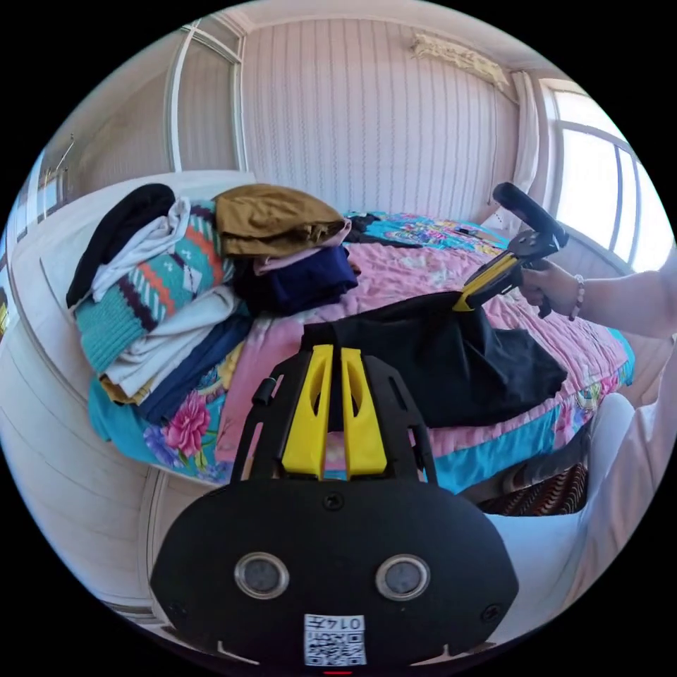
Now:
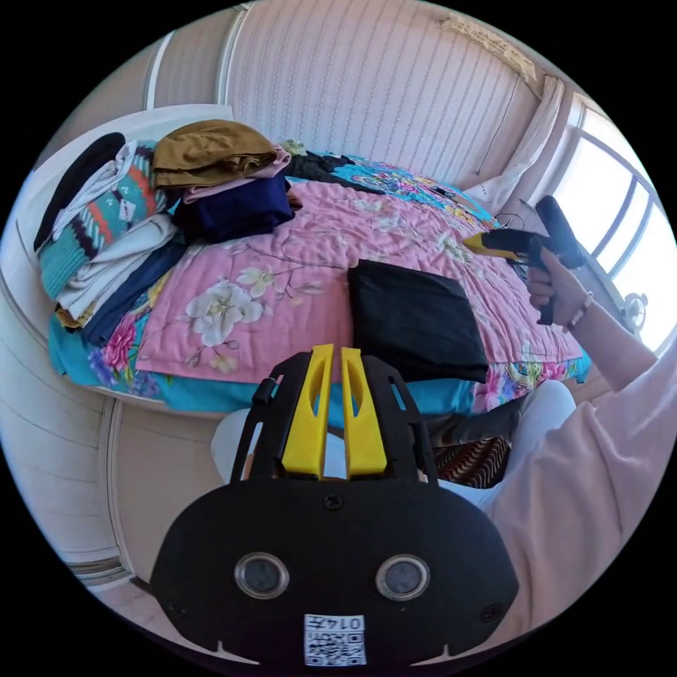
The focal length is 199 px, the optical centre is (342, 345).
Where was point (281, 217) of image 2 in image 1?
[349, 286]
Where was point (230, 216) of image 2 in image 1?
[304, 288]
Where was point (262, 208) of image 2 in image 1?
[336, 279]
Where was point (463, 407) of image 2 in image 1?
[547, 447]
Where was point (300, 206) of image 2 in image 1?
[359, 272]
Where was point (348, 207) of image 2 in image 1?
[399, 267]
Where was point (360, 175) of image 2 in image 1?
[390, 230]
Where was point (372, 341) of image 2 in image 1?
[478, 406]
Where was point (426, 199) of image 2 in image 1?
[456, 243]
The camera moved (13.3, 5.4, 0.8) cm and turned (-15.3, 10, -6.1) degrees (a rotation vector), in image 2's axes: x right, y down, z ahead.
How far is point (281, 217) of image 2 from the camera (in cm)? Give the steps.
In image 1: (349, 286)
Lens distortion: too large to triangulate
Depth by eye ≈ 49.9 cm
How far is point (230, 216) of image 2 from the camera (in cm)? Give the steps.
In image 1: (304, 288)
Lens distortion: too large to triangulate
Depth by eye ≈ 39.4 cm
